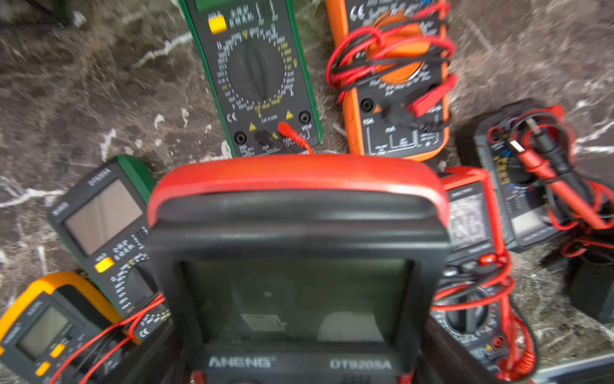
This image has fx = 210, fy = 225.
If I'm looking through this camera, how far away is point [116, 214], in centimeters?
Close to 18.1 centimeters.
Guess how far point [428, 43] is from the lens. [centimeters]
Depth: 14.9 centimeters.
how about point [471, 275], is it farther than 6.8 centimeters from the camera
yes
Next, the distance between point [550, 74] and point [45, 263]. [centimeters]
About 51.7 centimeters apart.
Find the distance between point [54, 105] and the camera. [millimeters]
Point [54, 105] sits about 195 millimeters away.
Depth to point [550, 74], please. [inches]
Roughly 8.0 inches.
